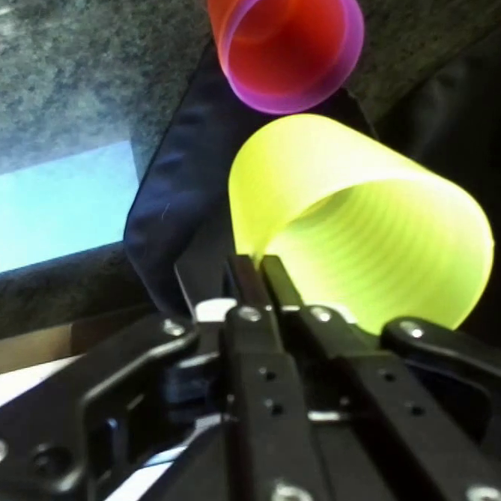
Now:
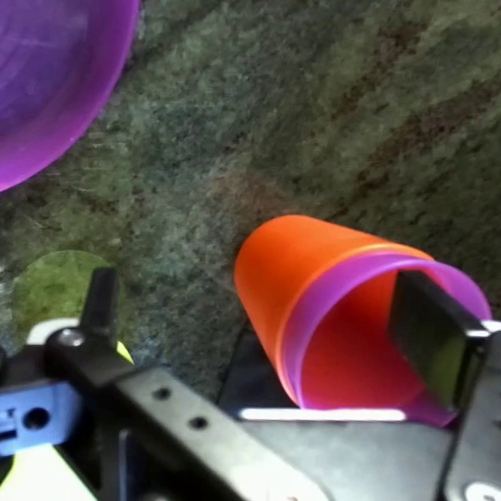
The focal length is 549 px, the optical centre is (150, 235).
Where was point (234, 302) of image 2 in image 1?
[205, 19]
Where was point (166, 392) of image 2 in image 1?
on the gripper
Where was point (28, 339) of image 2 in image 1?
[48, 25]
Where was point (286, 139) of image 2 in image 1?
out of view
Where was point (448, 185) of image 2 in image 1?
out of view
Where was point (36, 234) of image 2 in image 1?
out of view
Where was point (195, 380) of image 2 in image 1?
[169, 78]
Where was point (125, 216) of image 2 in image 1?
out of view
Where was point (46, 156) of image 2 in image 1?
out of view
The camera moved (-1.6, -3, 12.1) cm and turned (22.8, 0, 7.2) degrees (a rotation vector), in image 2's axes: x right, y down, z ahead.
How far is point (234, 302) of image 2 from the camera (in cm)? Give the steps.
Same point in image 1: (205, 19)
Lens distortion: small
With the camera's turn undone = (205, 19) rotated by (-22.8, 0, -7.2) degrees = (189, 242)
Parallax in y = 242 - 302 = -60 px
Pixels from centre = 242 - 235 = 7 px
Depth = (focal length * move down - pixels from centre * move ahead) / parallax = (549 * (-3) - 7 * 12.1) / (-60) = (-1647 - 84.7) / (-60) = -1731.7 / (-60) = 28.9 cm
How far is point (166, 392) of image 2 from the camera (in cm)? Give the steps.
Same point in image 1: it moves with the camera, so can't triangulate
Depth by eye: about 9.2 cm
